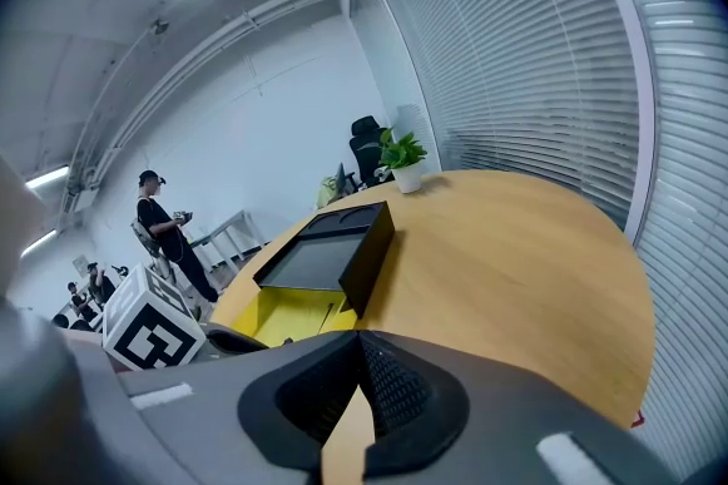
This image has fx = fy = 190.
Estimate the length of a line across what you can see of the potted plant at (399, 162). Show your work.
Physical size ≈ 16.2 cm
Edge pixels: (396, 182), (405, 135)
Apparent size = √((405 − 396)² + (182 − 135)²) = 48 px
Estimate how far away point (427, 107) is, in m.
1.003
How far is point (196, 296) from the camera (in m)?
2.285
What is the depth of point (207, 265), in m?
2.924
